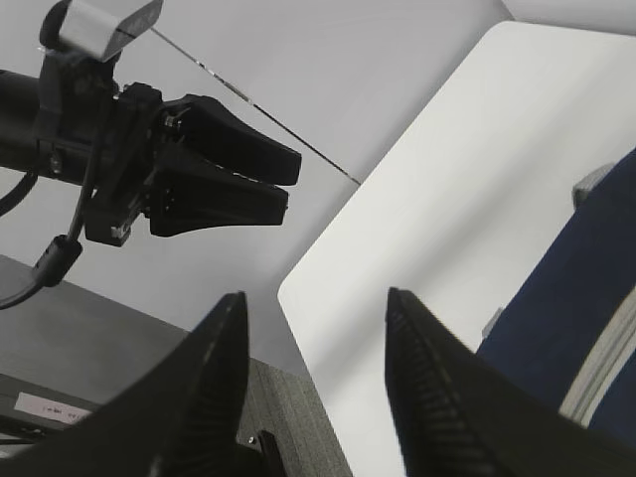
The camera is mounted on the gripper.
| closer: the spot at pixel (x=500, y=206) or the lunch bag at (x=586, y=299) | lunch bag at (x=586, y=299) |
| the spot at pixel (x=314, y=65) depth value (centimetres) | 79.1 |
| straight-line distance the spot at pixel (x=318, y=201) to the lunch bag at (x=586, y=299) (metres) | 0.677 |
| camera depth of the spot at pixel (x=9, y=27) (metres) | 0.639 |
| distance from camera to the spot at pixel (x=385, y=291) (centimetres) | 70.3 |
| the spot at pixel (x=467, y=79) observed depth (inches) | 32.1 |
